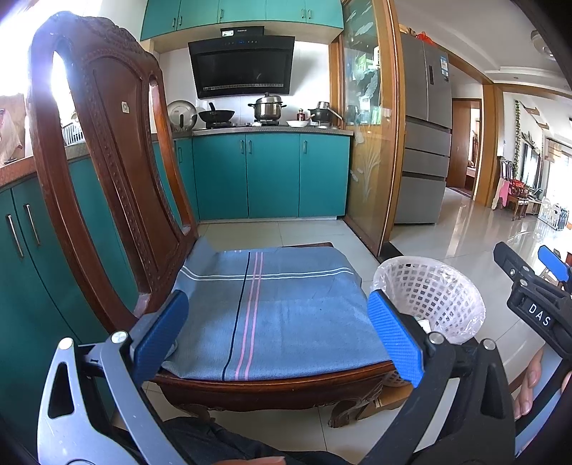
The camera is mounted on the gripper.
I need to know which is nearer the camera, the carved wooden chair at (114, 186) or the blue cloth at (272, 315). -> The carved wooden chair
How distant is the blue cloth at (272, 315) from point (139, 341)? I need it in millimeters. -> 366 millimeters
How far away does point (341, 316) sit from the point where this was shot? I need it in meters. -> 0.390 meters
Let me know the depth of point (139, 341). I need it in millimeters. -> 64 millimeters
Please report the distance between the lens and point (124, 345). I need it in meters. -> 0.059 meters
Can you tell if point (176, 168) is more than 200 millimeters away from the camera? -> Yes
